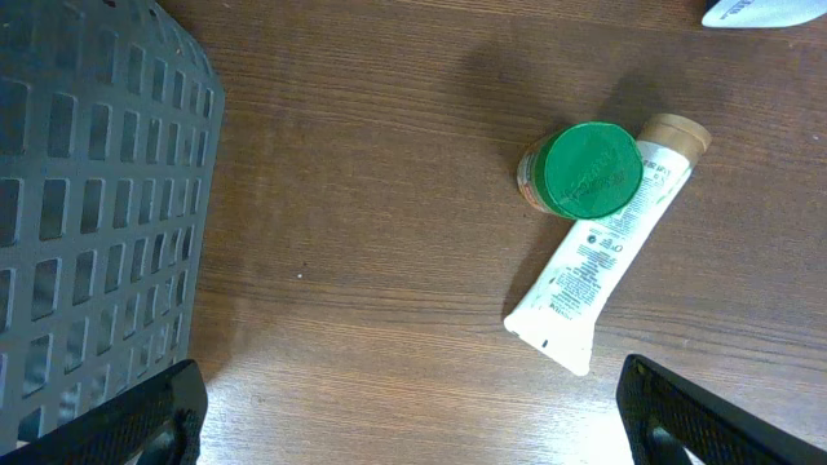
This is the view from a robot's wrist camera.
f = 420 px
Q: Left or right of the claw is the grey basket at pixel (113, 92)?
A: Left.
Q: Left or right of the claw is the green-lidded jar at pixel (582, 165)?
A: Right.
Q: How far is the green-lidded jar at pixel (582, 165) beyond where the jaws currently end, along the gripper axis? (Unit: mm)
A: Roughly 197 mm.
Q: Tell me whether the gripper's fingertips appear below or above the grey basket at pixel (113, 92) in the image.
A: Below.
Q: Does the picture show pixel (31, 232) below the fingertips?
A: No.
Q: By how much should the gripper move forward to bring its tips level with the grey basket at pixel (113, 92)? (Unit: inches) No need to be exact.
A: Roughly 6 in.
